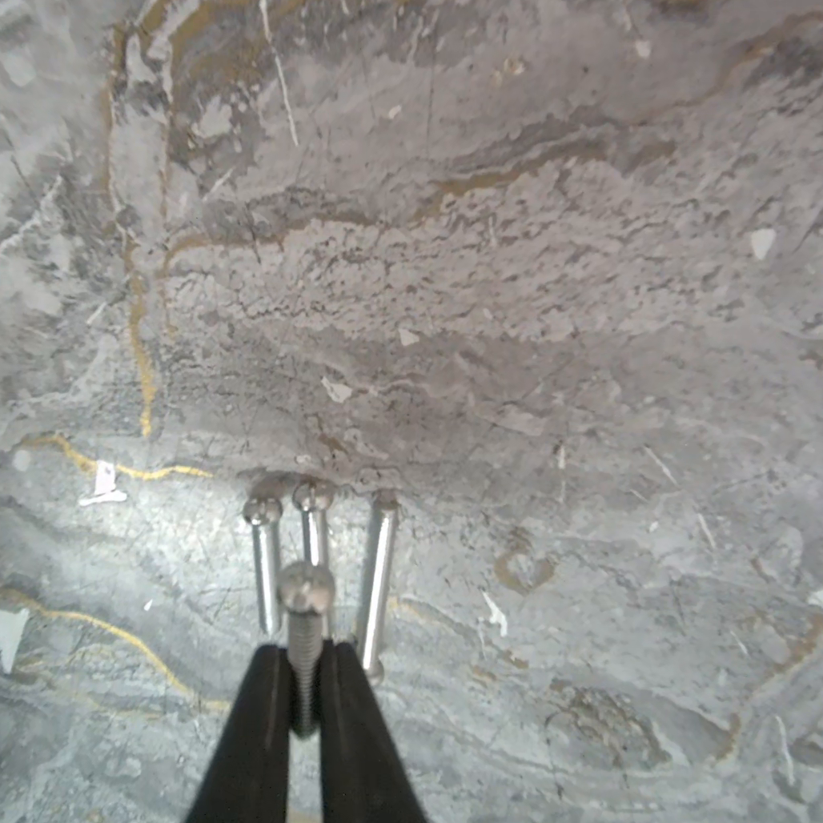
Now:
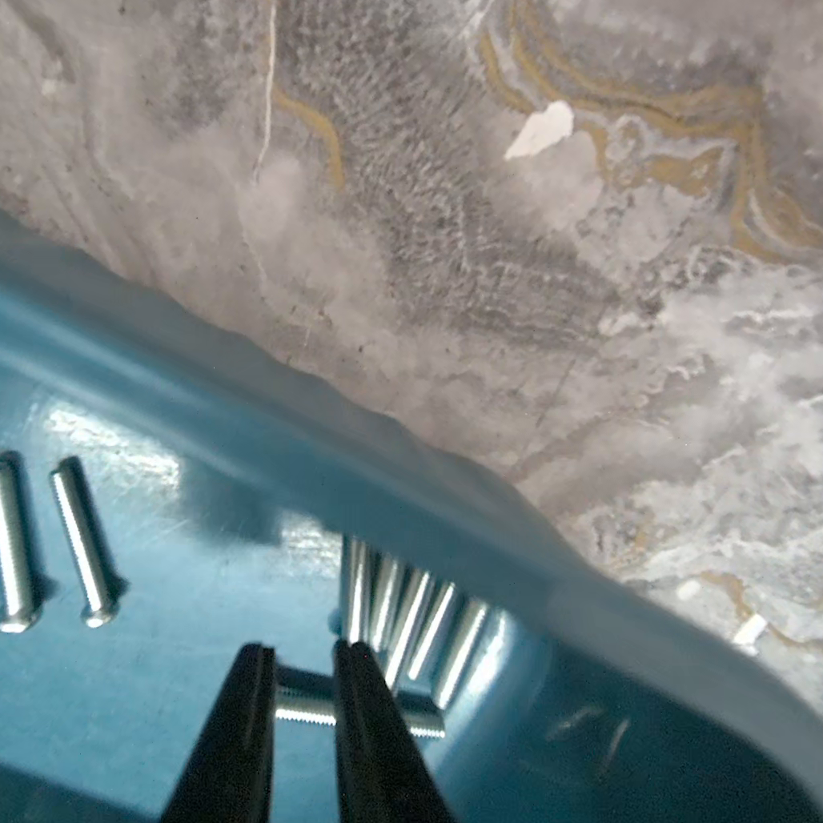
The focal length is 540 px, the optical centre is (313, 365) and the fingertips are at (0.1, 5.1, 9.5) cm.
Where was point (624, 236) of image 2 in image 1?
out of view
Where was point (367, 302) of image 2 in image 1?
out of view
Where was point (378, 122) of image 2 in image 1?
out of view
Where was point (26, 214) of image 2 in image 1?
out of view
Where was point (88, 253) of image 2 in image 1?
out of view
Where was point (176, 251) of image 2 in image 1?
out of view
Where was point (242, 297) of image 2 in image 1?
out of view
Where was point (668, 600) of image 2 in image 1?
[10, 475]
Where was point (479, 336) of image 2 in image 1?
out of view
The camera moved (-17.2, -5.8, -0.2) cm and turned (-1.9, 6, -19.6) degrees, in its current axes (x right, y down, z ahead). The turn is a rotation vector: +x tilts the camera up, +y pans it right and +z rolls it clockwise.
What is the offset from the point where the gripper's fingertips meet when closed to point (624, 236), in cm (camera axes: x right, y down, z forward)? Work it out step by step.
Same point in image 1: out of view, so can't triangulate
Depth by eye ≈ 10.4 cm
Right of the camera ≈ 6.0 cm
Down from the camera ≈ -2.3 cm
From the fingertips = (right, down, depth) - fingertips = (6.0, -2.3, 10.4) - (0.1, 5.1, 9.5) = (5.9, -7.4, 0.9) cm
Is that point where the fingertips would close? no
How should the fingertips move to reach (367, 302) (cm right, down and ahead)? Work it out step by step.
Same point in image 1: out of view, so can't triangulate
Depth by eye ≈ 10.7 cm
Right of the camera = (x - centre x) · depth / focal length = (367 - 313) · 10.7 / 540 = 1.1 cm
Down from the camera = (y - centre y) · depth / focal length = (302 - 365) · 10.7 / 540 = -1.2 cm
From the fingertips = (right, down, depth) - fingertips = (1.1, -1.2, 10.7) - (0.1, 5.1, 9.5) = (1.0, -6.3, 1.2) cm
Is that point where the fingertips would close? no
